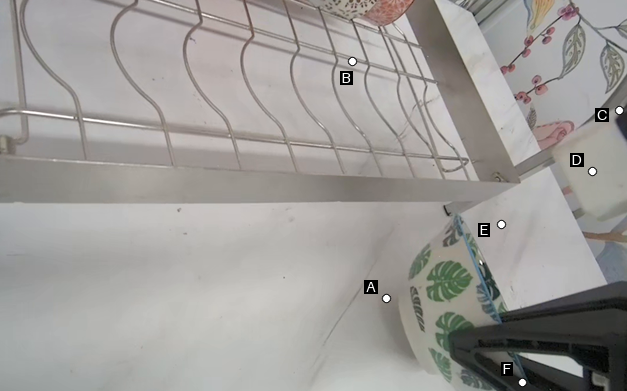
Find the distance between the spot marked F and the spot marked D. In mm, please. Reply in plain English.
It's about 99 mm.
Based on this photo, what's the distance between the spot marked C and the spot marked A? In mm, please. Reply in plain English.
My estimate is 193 mm.
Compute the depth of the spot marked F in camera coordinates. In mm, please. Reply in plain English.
Maybe 182 mm.
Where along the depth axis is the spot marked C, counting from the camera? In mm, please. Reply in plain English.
Roughly 126 mm.
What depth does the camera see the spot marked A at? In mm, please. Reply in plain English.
Approximately 291 mm.
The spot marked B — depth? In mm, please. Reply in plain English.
Looks like 393 mm.
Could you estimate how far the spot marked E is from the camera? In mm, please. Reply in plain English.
Depth: 453 mm.
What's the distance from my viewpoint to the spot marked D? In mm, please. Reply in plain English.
The camera is 132 mm from the spot marked D.
